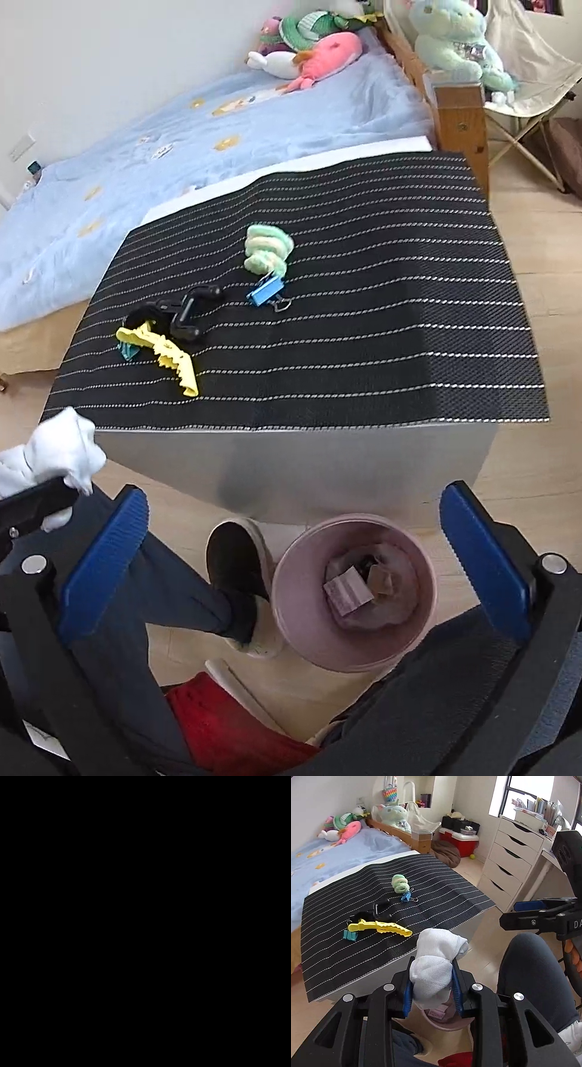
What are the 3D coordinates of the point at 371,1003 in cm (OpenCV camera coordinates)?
(-3.5, 4.4, 5.9)

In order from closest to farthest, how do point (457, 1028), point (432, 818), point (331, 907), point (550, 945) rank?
point (331, 907) → point (457, 1028) → point (550, 945) → point (432, 818)

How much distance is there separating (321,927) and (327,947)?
5.8 cm

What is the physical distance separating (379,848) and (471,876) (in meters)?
0.97

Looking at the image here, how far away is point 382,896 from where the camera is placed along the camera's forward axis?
0.27 m

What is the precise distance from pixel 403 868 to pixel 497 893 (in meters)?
0.87

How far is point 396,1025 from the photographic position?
0.45 m

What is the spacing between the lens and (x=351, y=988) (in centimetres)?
17.0

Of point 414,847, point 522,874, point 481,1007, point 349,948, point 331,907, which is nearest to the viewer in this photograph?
point 481,1007

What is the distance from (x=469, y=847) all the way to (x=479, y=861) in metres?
0.23

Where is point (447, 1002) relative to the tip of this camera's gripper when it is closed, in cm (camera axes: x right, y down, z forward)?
(5.5, 31.1, 39.4)

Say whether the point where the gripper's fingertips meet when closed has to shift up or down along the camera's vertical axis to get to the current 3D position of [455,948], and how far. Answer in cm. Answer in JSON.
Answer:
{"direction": "up", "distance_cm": 1.8}

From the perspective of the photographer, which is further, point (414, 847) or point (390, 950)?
point (414, 847)

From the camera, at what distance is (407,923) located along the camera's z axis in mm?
236

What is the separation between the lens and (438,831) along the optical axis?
1.48 meters

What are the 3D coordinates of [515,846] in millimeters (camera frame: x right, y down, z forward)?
(521, -495, 695)

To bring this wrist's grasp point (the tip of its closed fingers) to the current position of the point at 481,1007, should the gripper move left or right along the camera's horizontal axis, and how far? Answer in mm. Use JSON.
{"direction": "right", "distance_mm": 27}

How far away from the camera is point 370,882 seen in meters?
0.30

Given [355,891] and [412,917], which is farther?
[355,891]

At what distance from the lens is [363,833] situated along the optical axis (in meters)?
0.80

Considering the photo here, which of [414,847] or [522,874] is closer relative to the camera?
[414,847]

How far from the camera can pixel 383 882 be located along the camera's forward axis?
301 millimetres

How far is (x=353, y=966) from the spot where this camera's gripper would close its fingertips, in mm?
137

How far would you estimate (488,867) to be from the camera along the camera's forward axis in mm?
966

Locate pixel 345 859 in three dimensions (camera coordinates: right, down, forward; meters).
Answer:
(-0.463, -0.326, 0.538)

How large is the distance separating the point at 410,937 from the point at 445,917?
0.260 ft

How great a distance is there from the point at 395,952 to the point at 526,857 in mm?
913
